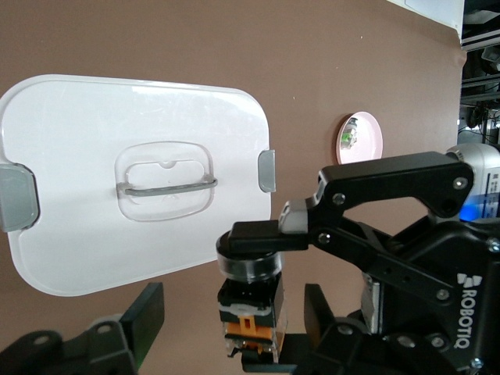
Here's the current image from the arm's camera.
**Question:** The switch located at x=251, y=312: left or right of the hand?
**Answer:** right

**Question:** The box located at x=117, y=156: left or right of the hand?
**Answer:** left

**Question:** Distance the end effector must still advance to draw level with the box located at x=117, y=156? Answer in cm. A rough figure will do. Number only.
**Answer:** 18

